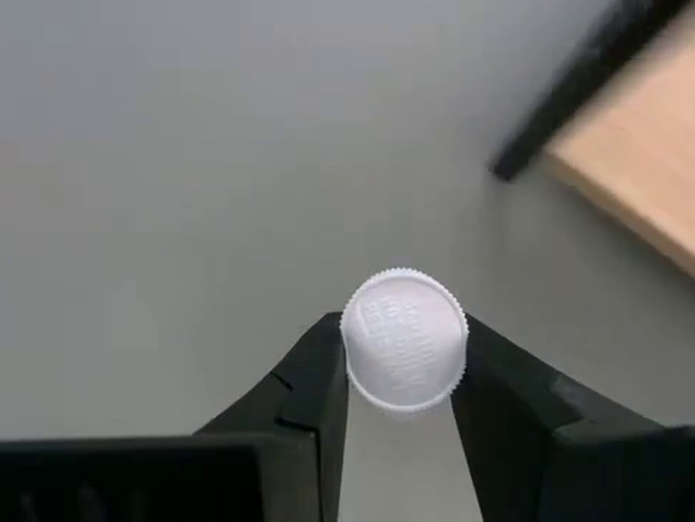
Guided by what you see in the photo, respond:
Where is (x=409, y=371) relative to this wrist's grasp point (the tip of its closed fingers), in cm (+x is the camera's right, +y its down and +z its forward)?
(-0.2, 0.3, -1.6)

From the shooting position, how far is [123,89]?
200 millimetres

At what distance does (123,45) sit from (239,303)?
12.0 cm

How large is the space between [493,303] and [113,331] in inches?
6.07

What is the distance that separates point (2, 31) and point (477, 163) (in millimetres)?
208

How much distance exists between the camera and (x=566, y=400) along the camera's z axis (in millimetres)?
66

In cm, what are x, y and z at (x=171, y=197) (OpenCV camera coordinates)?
(-7.2, -2.6, 19.7)

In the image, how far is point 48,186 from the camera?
0.20 m

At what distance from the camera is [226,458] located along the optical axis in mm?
36

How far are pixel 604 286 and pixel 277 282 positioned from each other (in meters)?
0.13

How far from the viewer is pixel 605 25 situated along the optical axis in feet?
0.64

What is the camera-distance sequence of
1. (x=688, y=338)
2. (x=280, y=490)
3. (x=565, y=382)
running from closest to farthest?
(x=280, y=490), (x=565, y=382), (x=688, y=338)

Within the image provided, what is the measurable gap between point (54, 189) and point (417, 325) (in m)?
0.18

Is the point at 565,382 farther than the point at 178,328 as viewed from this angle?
No

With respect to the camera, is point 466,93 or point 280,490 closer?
point 280,490

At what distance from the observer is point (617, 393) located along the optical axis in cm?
18.8

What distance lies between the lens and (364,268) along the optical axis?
193 millimetres

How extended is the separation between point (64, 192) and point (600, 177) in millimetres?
203

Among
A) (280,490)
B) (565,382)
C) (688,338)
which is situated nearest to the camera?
(280,490)

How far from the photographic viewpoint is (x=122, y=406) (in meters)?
0.19

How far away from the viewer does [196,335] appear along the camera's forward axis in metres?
0.19

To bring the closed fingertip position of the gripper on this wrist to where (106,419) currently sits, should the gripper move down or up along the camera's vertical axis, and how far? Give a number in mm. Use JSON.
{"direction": "down", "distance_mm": 45}

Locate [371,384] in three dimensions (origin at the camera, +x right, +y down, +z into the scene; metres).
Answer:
(0.005, 0.024, 0.092)

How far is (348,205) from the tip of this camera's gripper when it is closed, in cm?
9.7

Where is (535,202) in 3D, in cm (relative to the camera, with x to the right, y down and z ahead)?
(7.8, -2.4, 19.3)

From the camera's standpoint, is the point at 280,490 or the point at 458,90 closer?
the point at 280,490

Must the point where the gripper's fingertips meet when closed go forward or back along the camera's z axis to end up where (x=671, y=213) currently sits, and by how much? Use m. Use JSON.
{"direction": "forward", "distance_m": 0.033}
